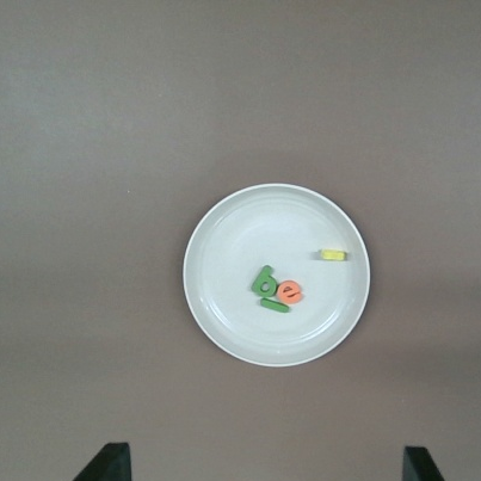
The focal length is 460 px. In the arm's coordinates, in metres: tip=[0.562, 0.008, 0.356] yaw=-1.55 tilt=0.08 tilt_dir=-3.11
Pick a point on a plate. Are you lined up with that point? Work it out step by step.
Plate: at (276, 226)
Spot straight below the gripper: (288, 280)
Error right in the picture: about -0.011 m
Error up in the picture: about 0.059 m
Picture right, in the arm's axes = (cos(yaw), sin(yaw)) = (cos(-1.55), sin(-1.55)) = (0.021, -1.000)
Picture up, in the arm's axes = (-sin(yaw), cos(yaw)) = (1.000, 0.021)
Move = error right * picture right + error up * picture up = -0.011 * (0.021, -1.000) + 0.059 * (1.000, 0.021) = (0.059, 0.012) m
Target = tip + move = (0.562, 0.008) + (0.059, 0.012) = (0.621, 0.020) m
Length of the move = sqrt(0.059^2 + 0.012^2) = 0.060 m
Lined up (within 0.02 m)? 0.060 >= 0.02, so no
